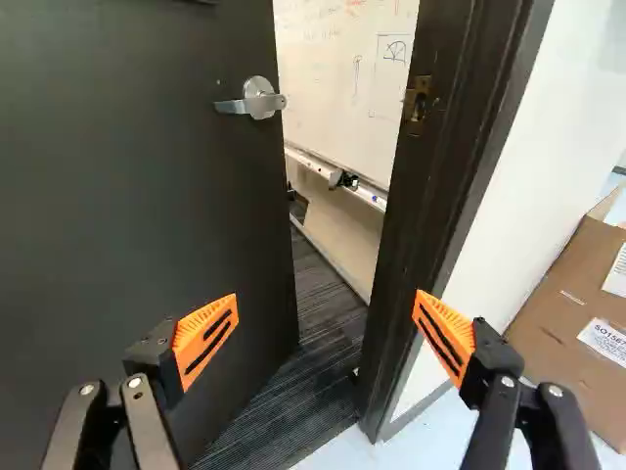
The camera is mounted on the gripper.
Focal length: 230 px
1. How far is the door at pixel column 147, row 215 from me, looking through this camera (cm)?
42.3 centimeters
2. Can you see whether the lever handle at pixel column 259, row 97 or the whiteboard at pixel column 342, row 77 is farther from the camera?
the whiteboard
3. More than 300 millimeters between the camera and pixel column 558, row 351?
yes
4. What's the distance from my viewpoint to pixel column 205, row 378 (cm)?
66.5 centimeters
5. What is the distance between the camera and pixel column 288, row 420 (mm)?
845 millimeters
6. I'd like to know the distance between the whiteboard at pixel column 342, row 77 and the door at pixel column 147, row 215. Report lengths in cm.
84.5 centimeters
